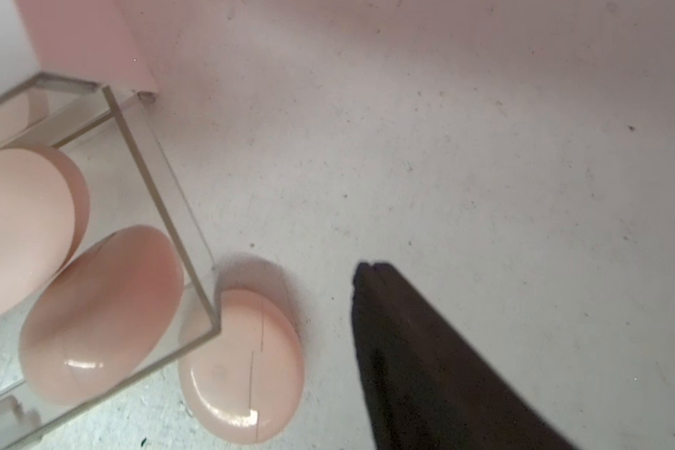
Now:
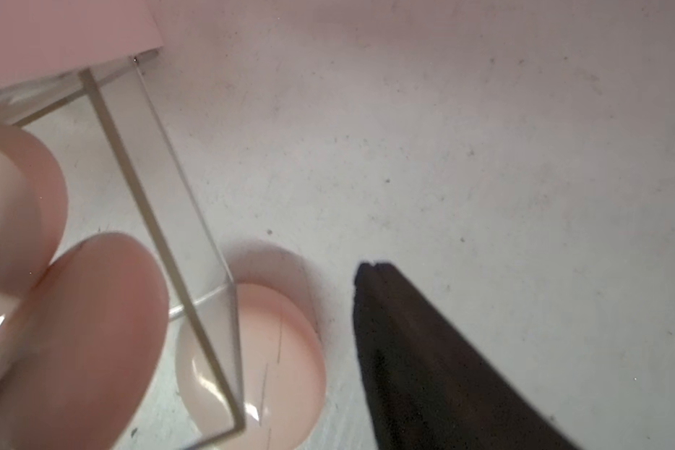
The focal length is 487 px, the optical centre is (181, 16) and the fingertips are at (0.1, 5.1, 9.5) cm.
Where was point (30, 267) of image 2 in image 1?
[57, 262]
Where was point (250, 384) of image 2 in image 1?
[239, 372]
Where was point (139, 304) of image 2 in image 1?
[157, 279]
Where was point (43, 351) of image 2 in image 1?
[75, 321]
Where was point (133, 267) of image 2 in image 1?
[152, 250]
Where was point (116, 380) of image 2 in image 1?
[134, 342]
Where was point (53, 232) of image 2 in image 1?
[76, 235]
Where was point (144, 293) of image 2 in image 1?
[162, 271]
